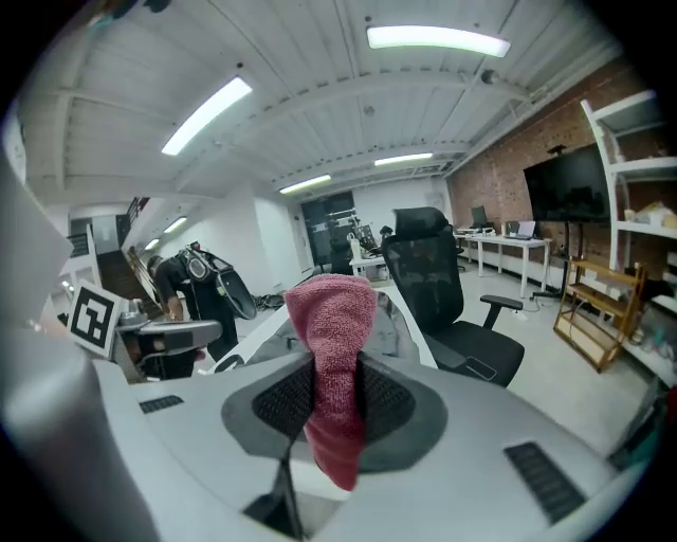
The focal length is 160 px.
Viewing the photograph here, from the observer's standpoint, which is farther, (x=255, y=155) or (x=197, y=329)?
(x=255, y=155)

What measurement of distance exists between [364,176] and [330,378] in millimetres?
4735

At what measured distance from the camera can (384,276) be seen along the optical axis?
9.508 feet

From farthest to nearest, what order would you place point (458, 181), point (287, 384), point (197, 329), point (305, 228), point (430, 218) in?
point (305, 228) → point (458, 181) → point (430, 218) → point (197, 329) → point (287, 384)

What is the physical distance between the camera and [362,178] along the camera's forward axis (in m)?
4.260

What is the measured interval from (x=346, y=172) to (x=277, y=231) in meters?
2.417

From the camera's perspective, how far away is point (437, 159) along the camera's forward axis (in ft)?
10.366

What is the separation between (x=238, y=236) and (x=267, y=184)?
1.465m

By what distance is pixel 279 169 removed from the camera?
3079mm

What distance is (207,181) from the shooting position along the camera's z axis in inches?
95.87

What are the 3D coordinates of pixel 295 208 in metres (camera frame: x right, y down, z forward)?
(-1.348, -2.206, 4.902)

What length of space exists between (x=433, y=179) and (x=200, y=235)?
6937mm

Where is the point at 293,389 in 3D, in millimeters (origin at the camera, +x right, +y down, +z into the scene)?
(-24, 62, 75)

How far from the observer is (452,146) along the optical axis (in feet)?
8.271

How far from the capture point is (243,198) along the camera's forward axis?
119.02 inches

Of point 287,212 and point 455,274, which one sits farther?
point 287,212

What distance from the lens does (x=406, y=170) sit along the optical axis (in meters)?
3.963
